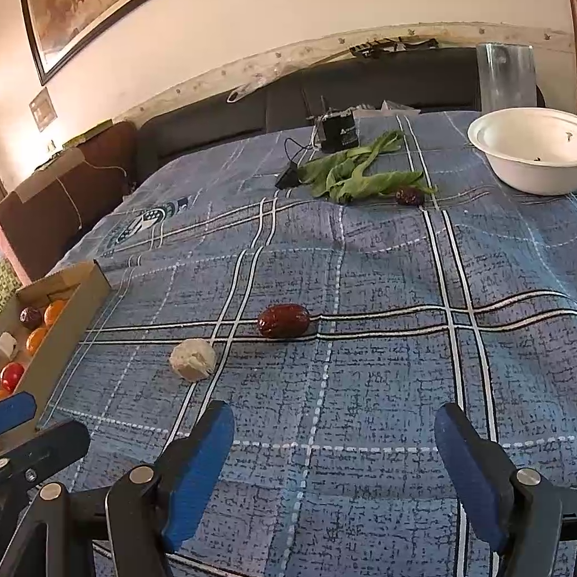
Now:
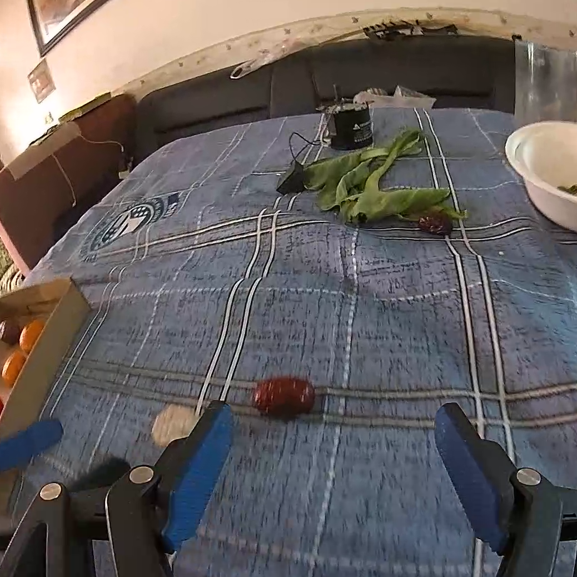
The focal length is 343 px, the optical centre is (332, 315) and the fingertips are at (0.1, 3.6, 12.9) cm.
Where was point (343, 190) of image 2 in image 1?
[332, 180]
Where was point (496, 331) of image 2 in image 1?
[460, 262]
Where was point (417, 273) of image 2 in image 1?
[393, 228]
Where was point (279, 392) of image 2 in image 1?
[279, 313]
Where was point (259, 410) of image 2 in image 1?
[263, 335]
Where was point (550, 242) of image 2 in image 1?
[512, 203]
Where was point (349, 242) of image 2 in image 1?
[337, 212]
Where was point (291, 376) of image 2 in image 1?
[289, 304]
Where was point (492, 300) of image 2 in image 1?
[455, 239]
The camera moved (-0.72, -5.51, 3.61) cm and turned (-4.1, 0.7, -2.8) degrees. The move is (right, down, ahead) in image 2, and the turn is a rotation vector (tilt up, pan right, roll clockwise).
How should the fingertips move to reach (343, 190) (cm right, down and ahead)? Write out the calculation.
Same point in image 1: (332, 180)
Lens distortion: too large to triangulate
Depth ≈ 29.8 cm
Right of the camera ≈ 1.0 cm
Down from the camera ≈ -11.4 cm
Offset = (right, down, depth) - fingertips = (1.0, -11.4, 29.8) - (0.1, 3.6, 12.9) = (0.9, -15.0, 16.9) cm
If I closed now, would that point be between the fingertips? no
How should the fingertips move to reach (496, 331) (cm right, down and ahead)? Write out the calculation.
Same point in image 1: (460, 262)
Lens distortion: noticeable, but triangulation still works here
Without the rotation = (460, 262) rotated by (4.1, -0.7, 2.8) degrees = (460, 243)
Shift in y = 243 - 331 = -88 px
Pixels from centre = 243 - 315 = -72 px
Depth = (focal length · move down - pixels from centre · move ahead) / shift = (343 · (-5.51) - (-72) · 3.61) / (-88) = (-1889.93 - (-259.92)) / (-88) = -1630.01 / (-88) = 18.5 cm
Right of the camera ≈ 9.6 cm
Down from the camera ≈ 0.9 cm
Offset = (right, down, depth) - fingertips = (9.6, 0.9, 18.5) - (0.1, 3.6, 12.9) = (9.5, -2.7, 5.6) cm
If I closed now, would that point be between the fingertips? no
